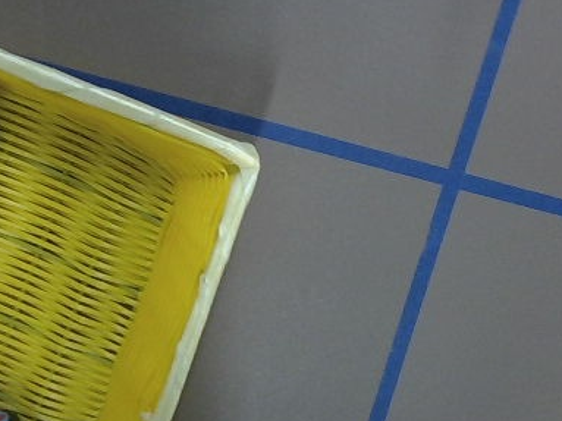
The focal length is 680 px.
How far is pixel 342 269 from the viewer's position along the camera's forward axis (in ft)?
1.312

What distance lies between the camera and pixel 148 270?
38.8cm

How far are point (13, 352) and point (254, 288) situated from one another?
0.144m

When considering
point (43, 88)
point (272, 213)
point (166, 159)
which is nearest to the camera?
point (43, 88)

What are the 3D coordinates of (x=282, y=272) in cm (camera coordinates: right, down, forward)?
(0.1, 3.6, 40.0)

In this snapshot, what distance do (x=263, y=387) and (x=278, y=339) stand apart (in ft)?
0.104

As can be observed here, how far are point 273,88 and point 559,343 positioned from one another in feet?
0.761

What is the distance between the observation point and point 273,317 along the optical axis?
404mm

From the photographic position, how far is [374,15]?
37.8 cm

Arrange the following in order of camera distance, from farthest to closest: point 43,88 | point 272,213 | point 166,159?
point 272,213
point 166,159
point 43,88

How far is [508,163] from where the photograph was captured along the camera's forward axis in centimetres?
39.2

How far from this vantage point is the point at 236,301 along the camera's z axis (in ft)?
1.320

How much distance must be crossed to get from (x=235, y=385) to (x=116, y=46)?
0.209 m

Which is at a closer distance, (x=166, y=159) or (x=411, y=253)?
(x=166, y=159)

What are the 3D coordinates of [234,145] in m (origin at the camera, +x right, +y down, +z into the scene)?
(-0.022, -0.030, 0.315)

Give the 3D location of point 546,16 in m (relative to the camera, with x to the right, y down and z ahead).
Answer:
(0.150, -0.110, 0.378)

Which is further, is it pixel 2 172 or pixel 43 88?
pixel 2 172

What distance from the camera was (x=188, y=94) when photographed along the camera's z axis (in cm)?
38.3

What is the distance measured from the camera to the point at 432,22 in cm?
37.8

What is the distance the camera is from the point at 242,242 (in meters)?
0.397

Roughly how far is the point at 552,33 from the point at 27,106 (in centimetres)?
29.7

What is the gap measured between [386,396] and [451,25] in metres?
0.223
